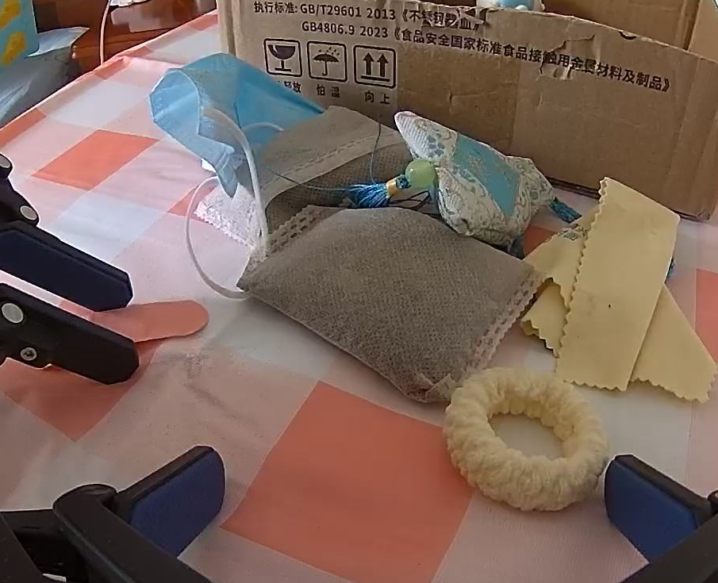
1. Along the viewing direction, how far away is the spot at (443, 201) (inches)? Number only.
7.5
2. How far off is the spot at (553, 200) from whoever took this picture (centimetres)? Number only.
24.5
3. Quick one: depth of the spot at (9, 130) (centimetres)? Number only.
33.2
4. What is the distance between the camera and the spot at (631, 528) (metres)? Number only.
0.118
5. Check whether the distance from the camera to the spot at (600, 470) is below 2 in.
no
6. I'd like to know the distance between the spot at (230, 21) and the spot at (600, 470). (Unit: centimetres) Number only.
26.0
